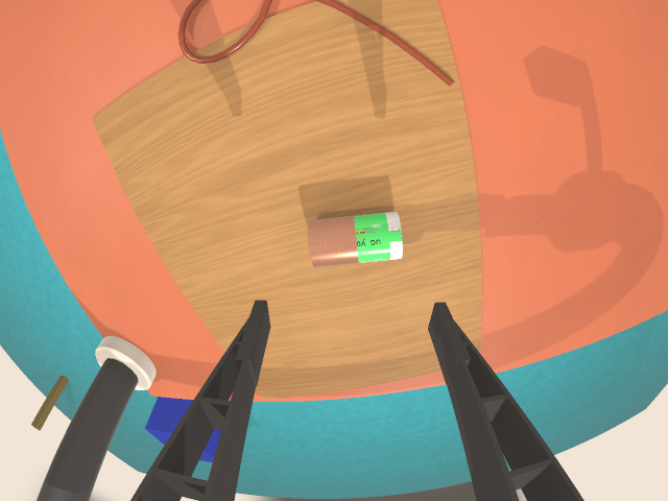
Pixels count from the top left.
Verify: the battery at pixel x=355, y=239 has smaller depth from the camera than the spot at x=410, y=427. Answer yes or no.

yes

Who's closer to the camera, the spot at x=384, y=308 or the spot at x=461, y=182? Reply in plain English.

The spot at x=461, y=182 is closest.

What is the Euclidean distance between the spot at x=384, y=308 and the battery at pixel x=355, y=239? Reply in plain English.

My estimate is 9.7 centimetres.

Compute the norm of the vector from the spot at x=57, y=291 to the spot at x=461, y=182. Reply in plain English.

Looks like 228.1 centimetres.

If I'm looking through this camera, how far away is the spot at x=583, y=232? Reply in plain English.

It's about 22.3 centimetres away.

